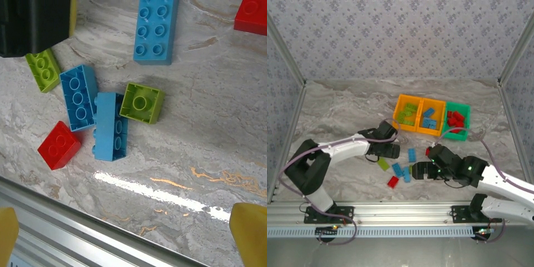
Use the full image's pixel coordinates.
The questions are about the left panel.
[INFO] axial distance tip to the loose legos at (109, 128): 0.113m
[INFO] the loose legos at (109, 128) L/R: left
